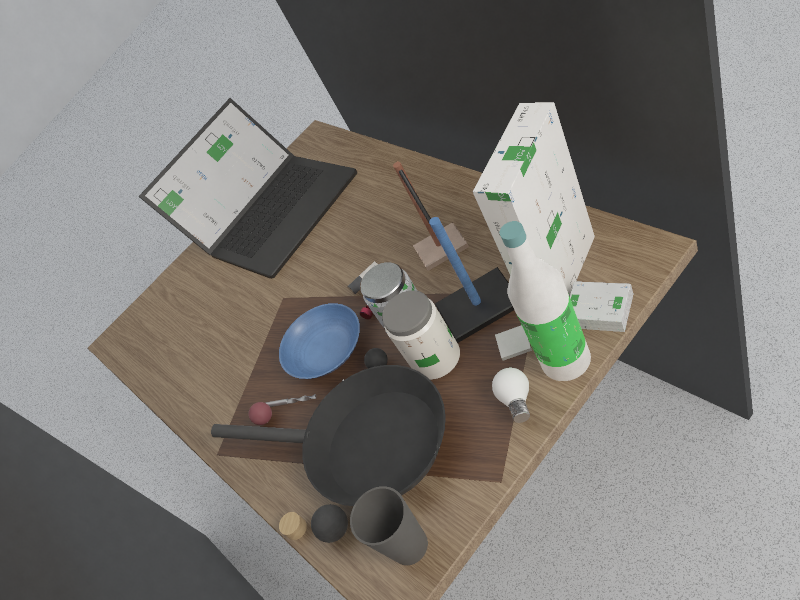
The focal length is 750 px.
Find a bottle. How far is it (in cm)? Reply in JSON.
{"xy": [544, 309], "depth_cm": 98.9}
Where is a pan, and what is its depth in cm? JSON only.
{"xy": [365, 433], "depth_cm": 119.9}
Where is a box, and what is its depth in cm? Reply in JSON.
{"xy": [602, 305], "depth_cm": 114.1}
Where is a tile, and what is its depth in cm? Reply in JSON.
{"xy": [513, 343], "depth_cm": 118.8}
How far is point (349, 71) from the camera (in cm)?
168.9
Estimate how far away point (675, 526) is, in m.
1.62
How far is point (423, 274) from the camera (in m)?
1.37
